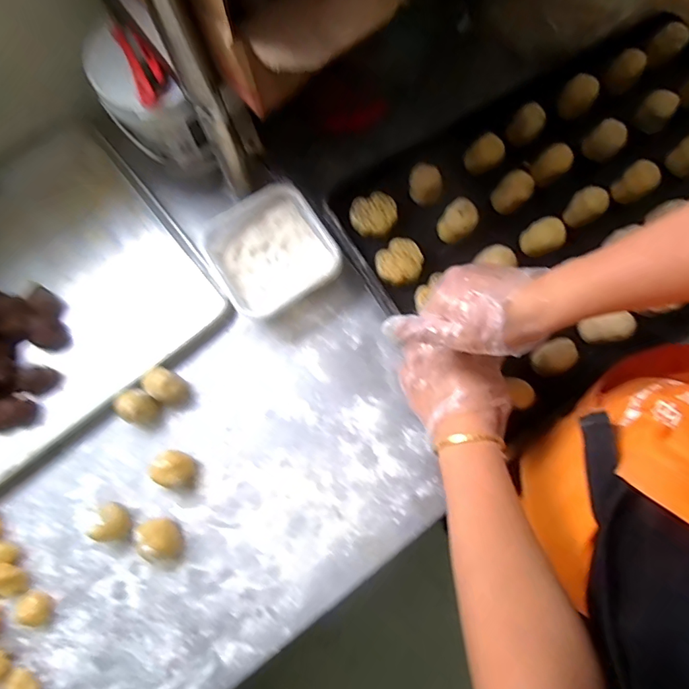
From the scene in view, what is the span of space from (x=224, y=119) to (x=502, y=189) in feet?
1.19

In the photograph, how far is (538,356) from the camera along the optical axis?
562 millimetres

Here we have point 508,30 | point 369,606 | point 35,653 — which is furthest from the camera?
point 369,606

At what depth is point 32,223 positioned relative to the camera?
73.3 centimetres

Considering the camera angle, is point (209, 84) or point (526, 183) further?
point (526, 183)

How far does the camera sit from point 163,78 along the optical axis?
1.894 ft

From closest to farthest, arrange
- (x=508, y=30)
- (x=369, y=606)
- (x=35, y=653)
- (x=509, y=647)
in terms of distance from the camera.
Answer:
(x=509, y=647), (x=35, y=653), (x=508, y=30), (x=369, y=606)

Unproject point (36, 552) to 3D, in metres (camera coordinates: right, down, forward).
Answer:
(-0.393, 0.266, 0.603)

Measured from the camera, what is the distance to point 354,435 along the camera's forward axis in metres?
0.64

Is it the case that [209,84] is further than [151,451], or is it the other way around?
[151,451]

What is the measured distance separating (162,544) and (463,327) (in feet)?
1.46

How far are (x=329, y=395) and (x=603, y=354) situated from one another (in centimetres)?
35.1

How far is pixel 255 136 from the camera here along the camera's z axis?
73.1 cm

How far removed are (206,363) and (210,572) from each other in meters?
0.27

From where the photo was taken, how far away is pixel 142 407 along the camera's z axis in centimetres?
62.0

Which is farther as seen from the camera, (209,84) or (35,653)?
(35,653)

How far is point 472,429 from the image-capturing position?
0.45 meters

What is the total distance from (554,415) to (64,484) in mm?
641

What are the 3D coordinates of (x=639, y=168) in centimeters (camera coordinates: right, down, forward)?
(38.0, -22.6, 60.8)

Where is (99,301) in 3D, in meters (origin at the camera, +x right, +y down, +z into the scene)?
(-0.364, -0.063, 0.704)

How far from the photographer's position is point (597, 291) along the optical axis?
356mm

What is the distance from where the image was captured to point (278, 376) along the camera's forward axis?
2.176ft

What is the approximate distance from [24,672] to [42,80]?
0.82m
